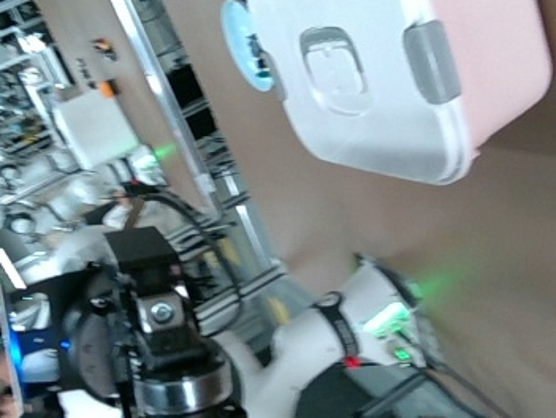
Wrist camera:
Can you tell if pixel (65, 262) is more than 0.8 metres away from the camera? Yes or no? no
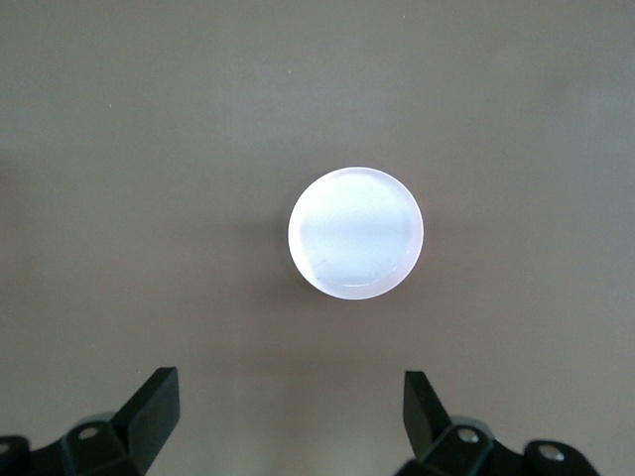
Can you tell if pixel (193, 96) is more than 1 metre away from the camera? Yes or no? no
